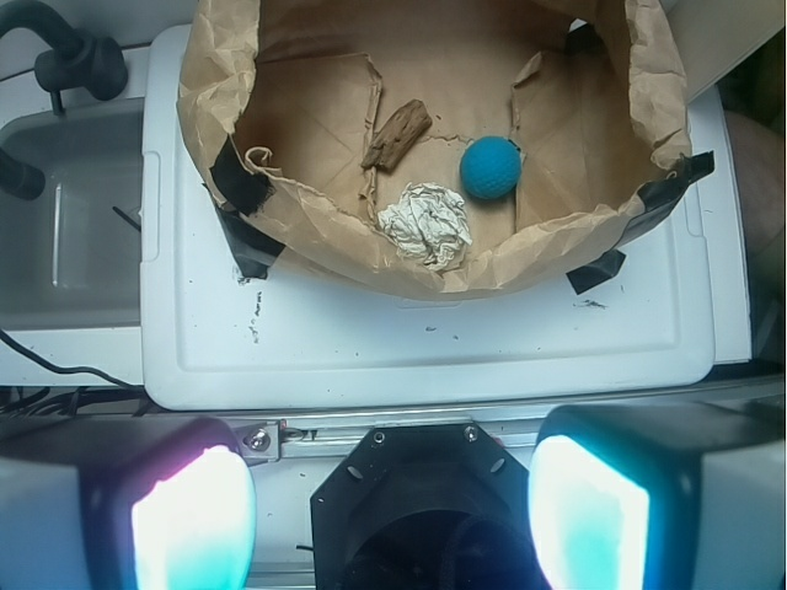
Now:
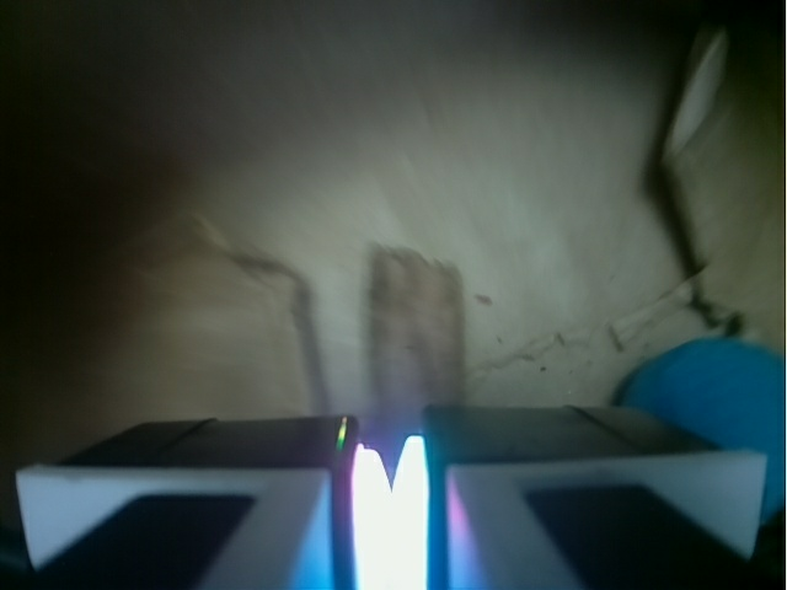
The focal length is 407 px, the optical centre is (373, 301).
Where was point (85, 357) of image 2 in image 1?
[309, 85]
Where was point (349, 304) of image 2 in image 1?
[396, 101]
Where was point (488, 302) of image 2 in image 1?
[439, 117]
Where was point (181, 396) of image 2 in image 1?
[334, 107]
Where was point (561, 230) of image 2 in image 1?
[473, 104]
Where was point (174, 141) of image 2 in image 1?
[362, 30]
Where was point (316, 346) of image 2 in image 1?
[380, 109]
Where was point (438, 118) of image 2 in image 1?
[448, 54]
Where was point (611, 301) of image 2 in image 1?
[480, 133]
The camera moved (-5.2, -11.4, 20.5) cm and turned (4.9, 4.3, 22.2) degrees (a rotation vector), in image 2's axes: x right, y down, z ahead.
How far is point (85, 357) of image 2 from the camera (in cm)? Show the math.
Match in image 1: (309, 85)
Lens distortion: too large to triangulate
Depth ~ 9.4 cm
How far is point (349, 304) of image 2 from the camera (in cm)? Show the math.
Match in image 1: (396, 101)
Lens distortion: small
Corrected for the turn = (396, 101) rotated by (-4.9, -4.3, -22.2) degrees = (298, 152)
Parallax in y = 152 - 304 = -152 px
Pixels from centre = 152 - 301 = -149 px
Depth = (focal length * move down - pixels from centre * move ahead) / parallax = (407 * (-11.4) - (-149) * 20.5) / (-152) = (-4639.8 - (-3054.5)) / (-152) = -1585.3 / (-152) = 10.4 cm
